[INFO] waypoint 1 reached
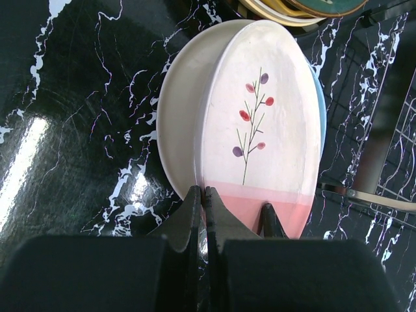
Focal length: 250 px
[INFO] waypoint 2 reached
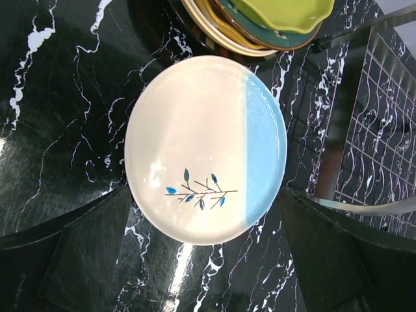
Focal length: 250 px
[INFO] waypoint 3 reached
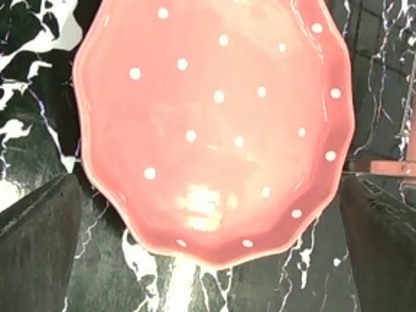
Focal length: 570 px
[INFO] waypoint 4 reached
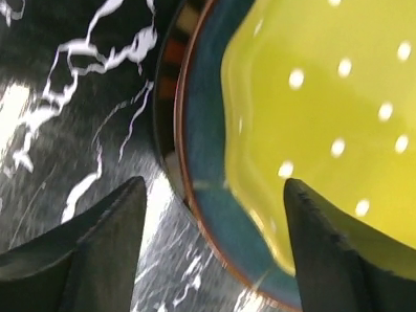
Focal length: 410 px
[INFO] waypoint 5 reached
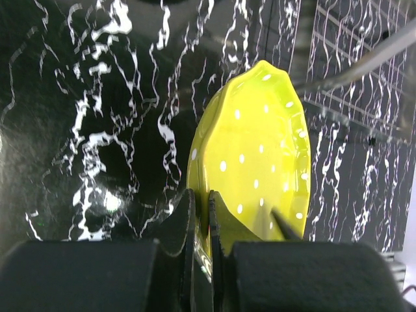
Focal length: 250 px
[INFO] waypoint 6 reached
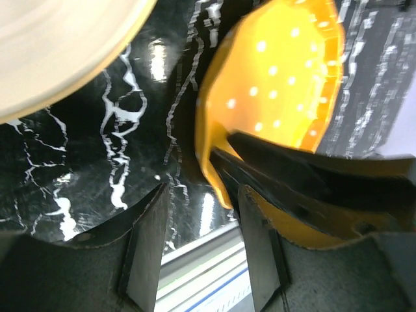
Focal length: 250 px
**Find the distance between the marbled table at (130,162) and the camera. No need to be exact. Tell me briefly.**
167 mm, roughly.

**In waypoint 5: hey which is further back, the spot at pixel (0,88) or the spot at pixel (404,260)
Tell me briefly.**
That would be the spot at pixel (404,260).

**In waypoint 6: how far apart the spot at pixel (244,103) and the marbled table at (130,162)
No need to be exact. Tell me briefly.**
My estimate is 100 mm.

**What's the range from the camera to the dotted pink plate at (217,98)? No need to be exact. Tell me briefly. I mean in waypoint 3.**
Its depth is about 341 mm.

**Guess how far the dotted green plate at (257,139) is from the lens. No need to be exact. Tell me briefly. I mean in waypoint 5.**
About 208 mm.

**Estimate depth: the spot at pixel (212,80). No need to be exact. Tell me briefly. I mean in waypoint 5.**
About 355 mm.

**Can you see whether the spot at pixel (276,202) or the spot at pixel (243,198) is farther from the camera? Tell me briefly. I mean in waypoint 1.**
The spot at pixel (276,202) is the farther one.

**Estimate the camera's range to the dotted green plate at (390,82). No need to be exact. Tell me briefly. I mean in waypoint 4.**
I'd say 199 mm.

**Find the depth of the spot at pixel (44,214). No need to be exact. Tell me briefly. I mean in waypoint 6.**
Maybe 141 mm.

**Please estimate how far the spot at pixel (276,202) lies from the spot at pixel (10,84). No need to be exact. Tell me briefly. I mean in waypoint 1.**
I get 241 mm.

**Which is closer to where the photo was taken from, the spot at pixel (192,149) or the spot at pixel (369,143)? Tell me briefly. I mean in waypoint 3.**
It's the spot at pixel (192,149).

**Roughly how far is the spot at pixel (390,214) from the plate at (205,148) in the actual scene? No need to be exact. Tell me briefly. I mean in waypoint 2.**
roughly 210 mm

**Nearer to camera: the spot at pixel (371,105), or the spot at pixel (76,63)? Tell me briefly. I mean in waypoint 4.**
Pretty sure it's the spot at pixel (371,105).

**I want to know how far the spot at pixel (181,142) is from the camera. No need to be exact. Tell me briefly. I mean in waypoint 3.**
Close to 328 mm.

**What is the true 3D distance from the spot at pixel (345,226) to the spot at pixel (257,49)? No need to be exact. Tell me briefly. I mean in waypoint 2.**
Around 250 mm.

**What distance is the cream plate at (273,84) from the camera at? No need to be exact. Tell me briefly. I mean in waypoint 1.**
Approximately 197 mm.

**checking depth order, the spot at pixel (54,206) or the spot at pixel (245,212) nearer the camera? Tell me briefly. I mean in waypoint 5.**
The spot at pixel (245,212), it seems.

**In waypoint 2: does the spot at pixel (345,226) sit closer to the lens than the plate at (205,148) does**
yep

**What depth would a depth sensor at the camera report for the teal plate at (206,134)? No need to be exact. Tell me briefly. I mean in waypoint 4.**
About 177 mm.

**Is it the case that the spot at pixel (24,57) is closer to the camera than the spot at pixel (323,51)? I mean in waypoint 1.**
yep

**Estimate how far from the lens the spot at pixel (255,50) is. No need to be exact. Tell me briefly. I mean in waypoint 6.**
Estimated at 187 mm.

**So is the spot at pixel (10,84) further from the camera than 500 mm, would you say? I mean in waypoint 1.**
nope

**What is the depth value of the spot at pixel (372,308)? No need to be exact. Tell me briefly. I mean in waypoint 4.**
Approximately 68 mm.

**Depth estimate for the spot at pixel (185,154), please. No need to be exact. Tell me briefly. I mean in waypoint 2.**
I'd say 269 mm.

